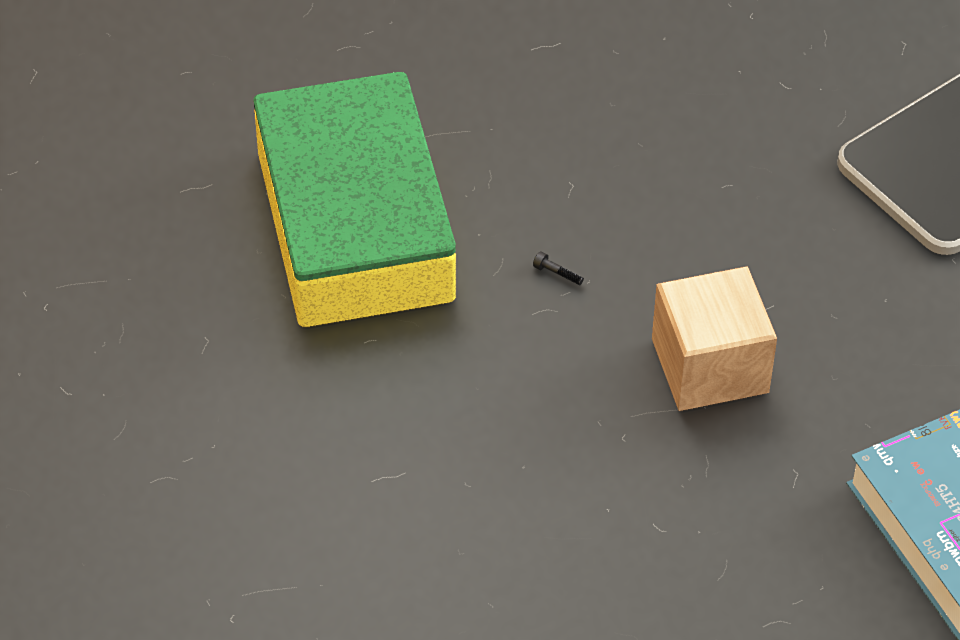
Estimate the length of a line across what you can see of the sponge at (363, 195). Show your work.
True size: about 7.2 cm
Endpoints: (273, 217), (436, 178)
Apparent size = sqrt((436 - 273)^2 + (217 - 178)^2) = 168 px
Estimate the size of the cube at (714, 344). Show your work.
True size: about 5.3 cm
Endpoints: (701, 275), (726, 400)
Apparent size = sqrt((726 - 701)^2 + (400 - 275)^2) = 127 px
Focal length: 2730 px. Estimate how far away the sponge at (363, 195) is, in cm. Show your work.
Depth = focal length * true size / apparent size = 2730 * 7.2 / 168 = 117.0 cm
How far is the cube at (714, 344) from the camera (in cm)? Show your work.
Depth = focal length * true size / apparent size = 2730 * 5.3 / 127 = 113.9 cm
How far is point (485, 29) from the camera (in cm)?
128.0
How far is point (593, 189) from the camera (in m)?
1.218
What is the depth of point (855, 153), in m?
1.221
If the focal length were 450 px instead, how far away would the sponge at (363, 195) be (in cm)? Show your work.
Depth = focal length * true size / apparent size = 450 * 7.2 / 168 = 19.3 cm
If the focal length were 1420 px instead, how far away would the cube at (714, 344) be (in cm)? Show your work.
Depth = focal length * true size / apparent size = 1420 * 5.3 / 127 = 59.3 cm
